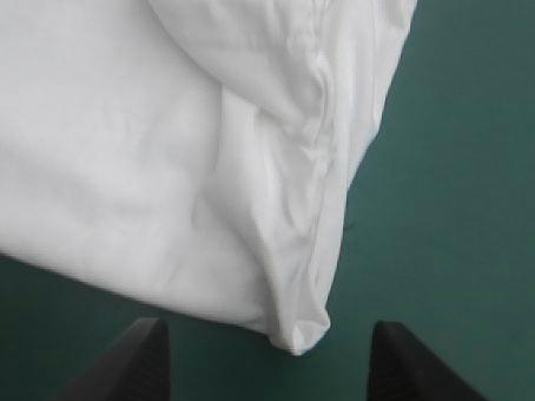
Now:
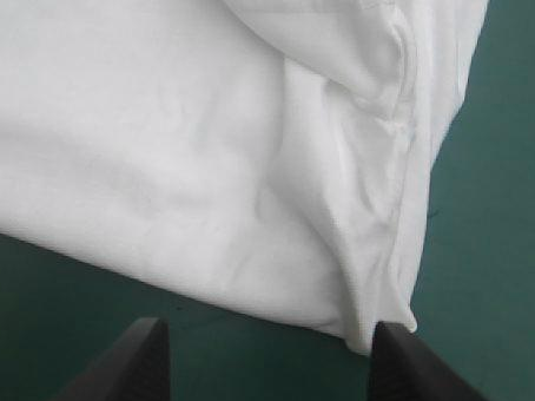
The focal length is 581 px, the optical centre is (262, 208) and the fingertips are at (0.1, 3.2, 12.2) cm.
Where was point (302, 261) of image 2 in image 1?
[231, 267]
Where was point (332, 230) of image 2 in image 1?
[259, 242]
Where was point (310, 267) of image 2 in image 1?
[238, 272]
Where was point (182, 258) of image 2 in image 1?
[122, 262]
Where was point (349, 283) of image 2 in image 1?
[272, 287]
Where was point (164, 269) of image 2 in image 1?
[105, 272]
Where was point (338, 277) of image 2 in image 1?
[262, 282]
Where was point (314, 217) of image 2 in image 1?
[242, 229]
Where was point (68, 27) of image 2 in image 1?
[20, 43]
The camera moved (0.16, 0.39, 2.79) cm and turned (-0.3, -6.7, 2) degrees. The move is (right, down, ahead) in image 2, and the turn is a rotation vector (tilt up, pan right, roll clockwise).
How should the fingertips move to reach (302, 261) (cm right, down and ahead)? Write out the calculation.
Same point in image 1: (231, 267)
Lens distortion: small
Without the rotation = (231, 267) rotated by (0.3, 6.7, -2) degrees = (301, 264)
Parallax in y = 264 - 261 = 3 px, too small to triangulate
Depth ≈ 22.1 cm
Right of the camera = (x - centre x) * depth / focal length = (302 - 262) * 22.1 / 581 = 1.5 cm
Down from the camera = (y - centre y) * depth / focal length = (261 - 208) * 22.1 / 581 = 2.0 cm
From the fingertips = (right, down, depth) - fingertips = (1.5, 2.0, 22.1) - (0.1, 3.2, 12.2) = (1.4, -1.2, 9.9) cm
Would closing now pinch that exact spot? no
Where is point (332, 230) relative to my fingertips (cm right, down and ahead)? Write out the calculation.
Same point in image 1: (259, 242)
Lens distortion: small
Without the rotation = (259, 242) rotated by (0.3, 6.7, -2) degrees = (328, 238)
Parallax in y = 238 - 230 = 8 px, too small to triangulate
Depth ≈ 20.4 cm
Right of the camera = (x - centre x) * depth / focal length = (332 - 262) * 20.4 / 581 = 2.5 cm
Down from the camera = (y - centre y) * depth / focal length = (230 - 208) * 20.4 / 581 = 0.8 cm
From the fingertips = (right, down, depth) - fingertips = (2.5, 0.8, 20.4) - (0.1, 3.2, 12.2) = (2.4, -2.4, 8.2) cm
Would closing now pinch that exact spot? no
